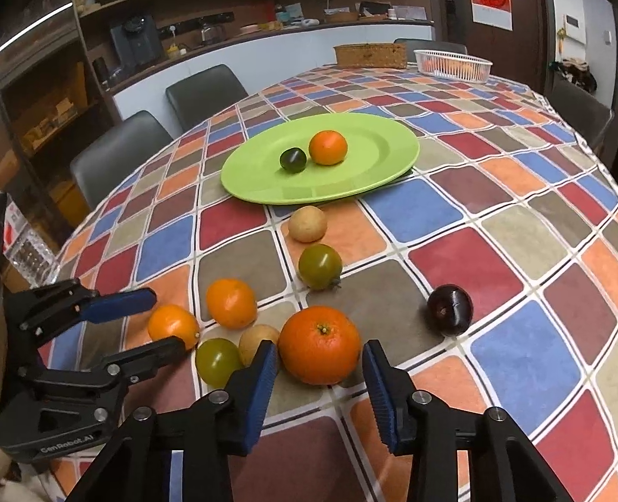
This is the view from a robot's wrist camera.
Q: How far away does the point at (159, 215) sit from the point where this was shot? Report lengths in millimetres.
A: 292 millimetres
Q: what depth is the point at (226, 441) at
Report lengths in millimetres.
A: 59 millimetres
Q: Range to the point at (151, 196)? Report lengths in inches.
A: 13 inches
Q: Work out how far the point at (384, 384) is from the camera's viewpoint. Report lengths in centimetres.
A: 8 centimetres
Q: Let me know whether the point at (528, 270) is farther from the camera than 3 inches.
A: yes
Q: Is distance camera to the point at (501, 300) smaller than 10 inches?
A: yes
